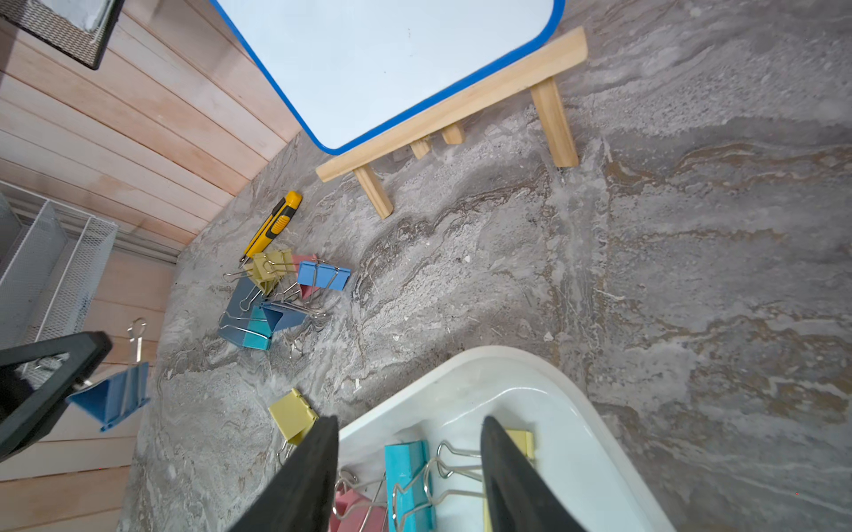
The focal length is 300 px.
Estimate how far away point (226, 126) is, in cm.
57.9
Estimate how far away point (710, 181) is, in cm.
18.1
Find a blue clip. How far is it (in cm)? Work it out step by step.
Pixel: (324, 275)
Opposite edges: (298, 272), (347, 279)
Apparent size = sqrt((347 - 298)^2 + (279 - 272)^2) = 49 px
Real size ≈ 5.3 cm
Depth = focal length * real size / apparent size = 300 * 5.3 / 49 = 32.4 cm
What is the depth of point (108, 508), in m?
0.578
